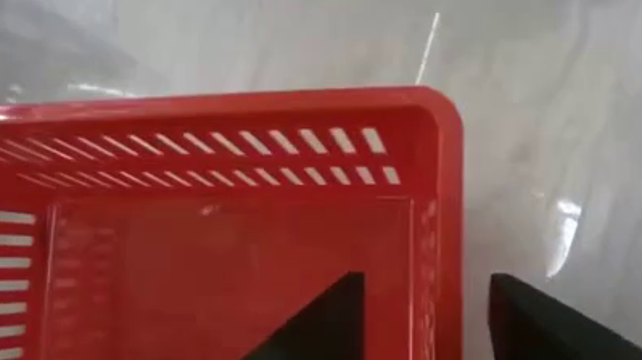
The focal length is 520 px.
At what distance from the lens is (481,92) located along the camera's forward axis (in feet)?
0.503

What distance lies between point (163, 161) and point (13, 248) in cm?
7.2

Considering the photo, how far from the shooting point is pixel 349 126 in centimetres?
10.6

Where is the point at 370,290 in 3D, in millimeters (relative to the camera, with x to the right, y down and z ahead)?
(15, 32, 150)

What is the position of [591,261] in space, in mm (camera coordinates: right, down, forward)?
(76, 23, 137)

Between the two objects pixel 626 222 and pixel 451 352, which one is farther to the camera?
pixel 626 222

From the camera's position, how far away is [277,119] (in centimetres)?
10.5

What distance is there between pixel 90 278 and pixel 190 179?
0.055 m

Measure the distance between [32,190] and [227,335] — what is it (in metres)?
0.075

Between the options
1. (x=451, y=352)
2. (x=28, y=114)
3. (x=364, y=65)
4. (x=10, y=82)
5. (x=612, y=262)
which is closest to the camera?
(x=451, y=352)

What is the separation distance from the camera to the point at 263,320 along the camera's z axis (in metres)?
0.159

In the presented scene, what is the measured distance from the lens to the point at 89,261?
6.96 inches

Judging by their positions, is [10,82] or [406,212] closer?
[406,212]

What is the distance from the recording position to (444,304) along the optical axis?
0.270 ft

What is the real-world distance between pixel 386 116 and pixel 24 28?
0.542 ft

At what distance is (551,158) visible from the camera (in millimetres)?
145

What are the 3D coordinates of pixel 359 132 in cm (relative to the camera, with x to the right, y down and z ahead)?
(0.8, -1.0, 10.8)

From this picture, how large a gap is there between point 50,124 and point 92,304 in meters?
0.082

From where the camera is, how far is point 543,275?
141mm

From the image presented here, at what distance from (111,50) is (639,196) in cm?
17.8

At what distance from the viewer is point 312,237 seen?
0.157 metres

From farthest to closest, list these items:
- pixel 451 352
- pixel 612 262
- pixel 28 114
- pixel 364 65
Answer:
pixel 364 65 > pixel 612 262 > pixel 28 114 > pixel 451 352

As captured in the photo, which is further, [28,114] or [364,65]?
[364,65]
